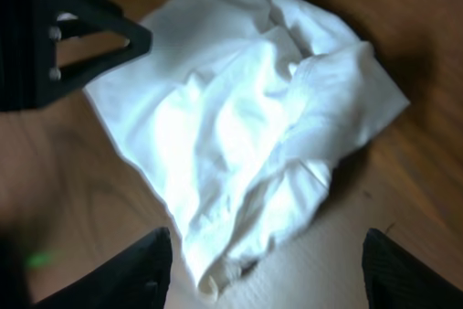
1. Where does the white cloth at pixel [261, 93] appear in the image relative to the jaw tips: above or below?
Above.
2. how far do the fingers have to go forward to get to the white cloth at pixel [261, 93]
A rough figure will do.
6 in.
